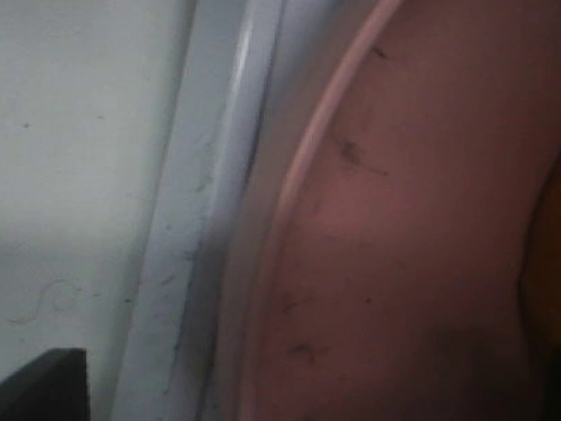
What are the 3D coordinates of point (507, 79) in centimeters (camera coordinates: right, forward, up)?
(5.5, 16.7, 3.2)

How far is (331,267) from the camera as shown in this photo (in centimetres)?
15.2

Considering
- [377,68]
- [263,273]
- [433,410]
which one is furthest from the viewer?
[433,410]

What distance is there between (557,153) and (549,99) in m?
0.015

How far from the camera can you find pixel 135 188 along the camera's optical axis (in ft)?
0.619

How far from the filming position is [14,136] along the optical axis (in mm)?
172

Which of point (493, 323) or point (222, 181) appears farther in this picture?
point (493, 323)

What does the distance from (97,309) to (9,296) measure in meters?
0.022

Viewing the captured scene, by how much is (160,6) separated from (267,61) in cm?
5.0

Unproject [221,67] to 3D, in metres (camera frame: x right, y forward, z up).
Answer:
(-0.013, 0.153, 0.031)

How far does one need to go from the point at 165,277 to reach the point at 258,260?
5.5 centimetres

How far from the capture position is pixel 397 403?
0.551ft

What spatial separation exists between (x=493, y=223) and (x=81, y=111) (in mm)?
109

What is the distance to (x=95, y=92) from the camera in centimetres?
18.0

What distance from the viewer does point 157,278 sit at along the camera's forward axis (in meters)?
0.163

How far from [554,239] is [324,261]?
0.065 m

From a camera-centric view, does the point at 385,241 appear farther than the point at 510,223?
No

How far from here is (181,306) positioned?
0.495 feet

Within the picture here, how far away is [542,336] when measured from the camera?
0.575 feet

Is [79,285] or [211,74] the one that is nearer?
[211,74]

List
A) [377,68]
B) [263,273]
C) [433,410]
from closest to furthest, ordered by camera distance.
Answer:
[263,273] < [377,68] < [433,410]

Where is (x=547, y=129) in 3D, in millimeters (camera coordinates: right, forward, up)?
(69, 177, 21)

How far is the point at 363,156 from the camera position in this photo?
0.150 m
